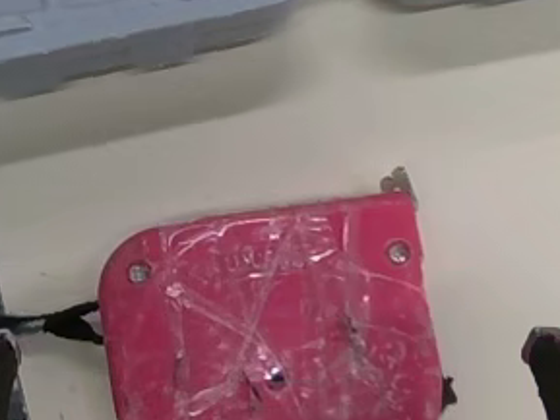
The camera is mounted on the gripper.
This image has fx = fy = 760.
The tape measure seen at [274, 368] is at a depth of 13 centimeters.
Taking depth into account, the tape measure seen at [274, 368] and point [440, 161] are 6 centimeters apart.
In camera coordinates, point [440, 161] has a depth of 16 centimeters.
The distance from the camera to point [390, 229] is 14 centimeters.
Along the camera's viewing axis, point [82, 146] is 15 centimeters out.
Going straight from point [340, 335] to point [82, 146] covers 6 centimeters.
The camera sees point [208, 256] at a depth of 13 centimeters.
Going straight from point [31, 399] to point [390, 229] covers 7 centimeters.
